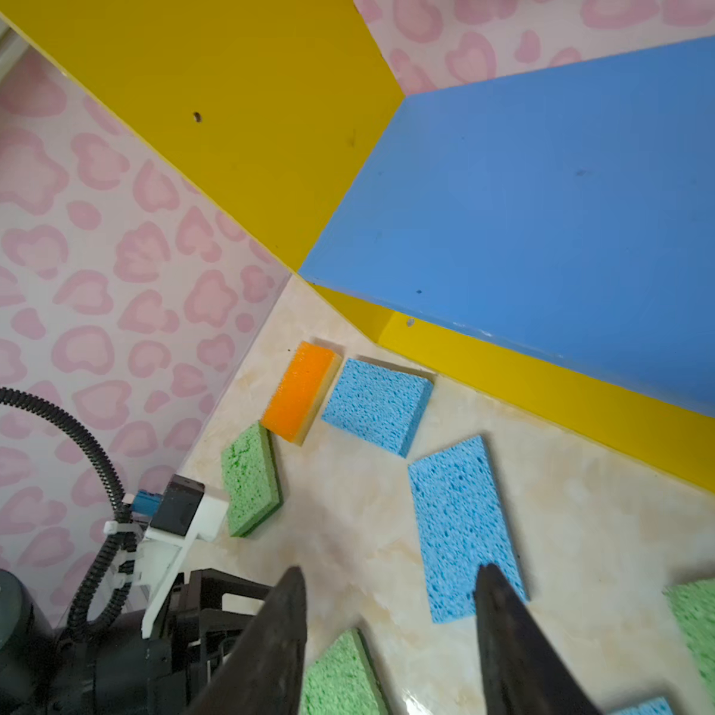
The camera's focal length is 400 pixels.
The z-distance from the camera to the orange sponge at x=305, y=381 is 49.5 centimetres.
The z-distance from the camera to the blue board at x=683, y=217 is 19.1 centimetres.
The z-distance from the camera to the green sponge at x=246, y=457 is 49.4 centimetres.
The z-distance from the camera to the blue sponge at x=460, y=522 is 32.2 centimetres.
